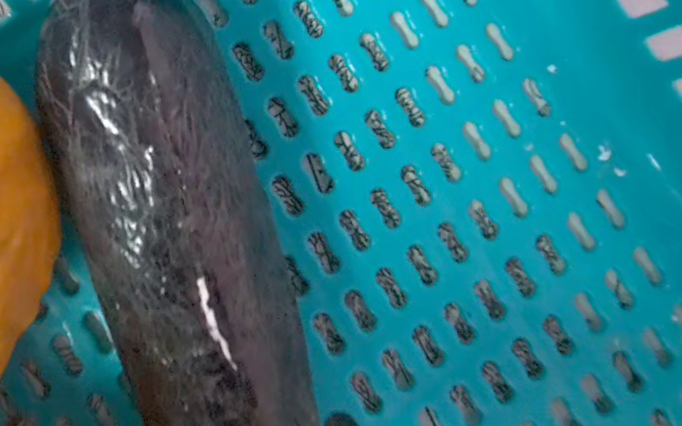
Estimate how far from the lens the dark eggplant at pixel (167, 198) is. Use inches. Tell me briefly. The camera sees the dark eggplant at pixel (167, 198) at a depth of 4.0 inches.
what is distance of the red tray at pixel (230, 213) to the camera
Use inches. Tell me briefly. I can't find the red tray in this picture.
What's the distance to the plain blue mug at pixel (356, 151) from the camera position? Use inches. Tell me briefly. I can't answer that: there isn't a plain blue mug in the photo.
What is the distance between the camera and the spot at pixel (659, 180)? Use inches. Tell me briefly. The spot at pixel (659, 180) lies at roughly 6.6 inches from the camera.
